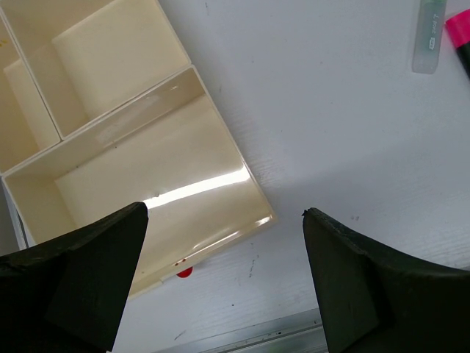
lateral correction for the light tan wooden compartment tray located at (133, 184): Left by 12 cm.
approach-axis distance from the jaw tips to the light tan wooden compartment tray located at (133, 184): 13 cm.
